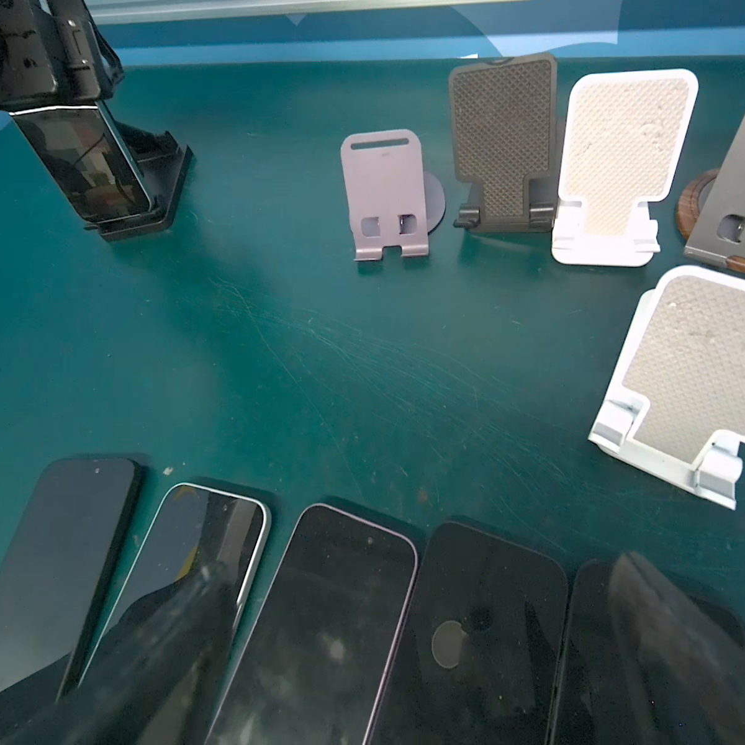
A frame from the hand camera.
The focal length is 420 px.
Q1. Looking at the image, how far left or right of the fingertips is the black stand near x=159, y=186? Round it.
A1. Should be 24 centimeters to the left.

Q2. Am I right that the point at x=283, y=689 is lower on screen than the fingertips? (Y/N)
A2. Y.

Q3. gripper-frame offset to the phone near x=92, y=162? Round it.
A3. In the tool frame, the offset from the fingertips to the phone near x=92, y=162 is 26 centimeters to the left, 6 centimeters up and 32 centimeters forward.

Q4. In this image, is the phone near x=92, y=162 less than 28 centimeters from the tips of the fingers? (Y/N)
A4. N

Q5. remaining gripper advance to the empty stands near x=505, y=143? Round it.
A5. About 24 centimeters.

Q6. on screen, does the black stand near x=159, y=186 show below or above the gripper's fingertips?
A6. In the image, the black stand near x=159, y=186 is above the gripper's fingertips.

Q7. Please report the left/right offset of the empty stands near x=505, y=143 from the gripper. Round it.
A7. 6 centimeters to the right to line up with the empty stands near x=505, y=143.

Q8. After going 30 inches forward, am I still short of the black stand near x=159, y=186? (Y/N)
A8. N

